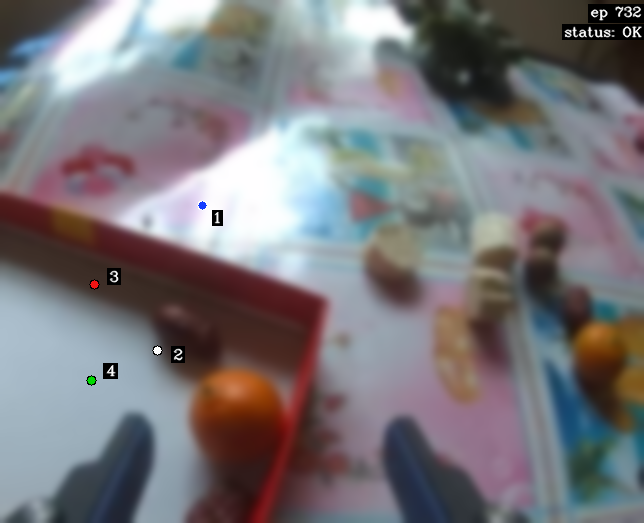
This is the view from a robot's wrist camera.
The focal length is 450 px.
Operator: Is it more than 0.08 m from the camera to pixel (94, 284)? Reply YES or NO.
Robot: YES.
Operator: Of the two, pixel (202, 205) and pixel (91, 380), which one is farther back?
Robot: Pixel (202, 205).
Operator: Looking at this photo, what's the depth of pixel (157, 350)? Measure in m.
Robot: 0.18 m.
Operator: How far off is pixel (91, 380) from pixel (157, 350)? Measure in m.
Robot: 0.03 m.
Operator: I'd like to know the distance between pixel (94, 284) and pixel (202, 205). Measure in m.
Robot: 0.09 m.
